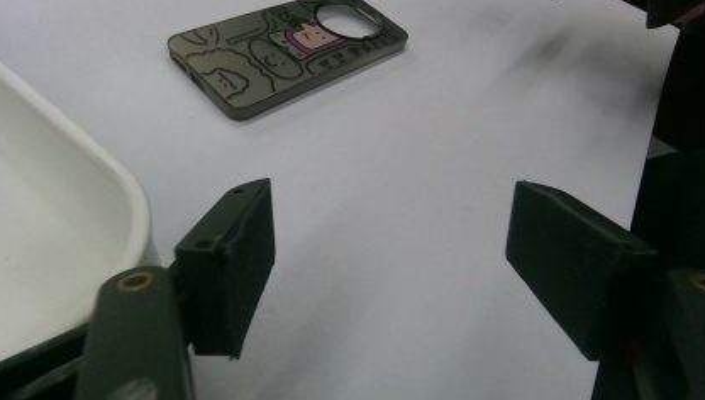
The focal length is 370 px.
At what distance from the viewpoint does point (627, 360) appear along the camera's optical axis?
73mm

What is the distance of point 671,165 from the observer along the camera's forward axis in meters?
0.296

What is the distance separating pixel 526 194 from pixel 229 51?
0.685 feet

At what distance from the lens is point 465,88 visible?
0.285 metres

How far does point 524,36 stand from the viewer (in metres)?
0.350

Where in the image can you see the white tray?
[122, 192]

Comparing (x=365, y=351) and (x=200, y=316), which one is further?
(x=365, y=351)

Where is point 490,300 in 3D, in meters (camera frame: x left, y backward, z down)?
(-0.071, -0.187, 0.052)

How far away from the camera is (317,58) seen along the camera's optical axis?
9.79 inches

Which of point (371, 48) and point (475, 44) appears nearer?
point (371, 48)

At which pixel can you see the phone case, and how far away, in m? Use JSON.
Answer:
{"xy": [283, 50], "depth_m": 0.247}

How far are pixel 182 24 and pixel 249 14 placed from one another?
0.048 metres

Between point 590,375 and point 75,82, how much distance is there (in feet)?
1.037

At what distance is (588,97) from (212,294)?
351 millimetres

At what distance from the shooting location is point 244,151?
0.678 ft

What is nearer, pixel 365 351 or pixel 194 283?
pixel 194 283

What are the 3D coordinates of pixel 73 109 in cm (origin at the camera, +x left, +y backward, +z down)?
(15.2, -20.0, -4.9)

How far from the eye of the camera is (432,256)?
195mm

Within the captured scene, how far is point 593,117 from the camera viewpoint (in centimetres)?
29.8
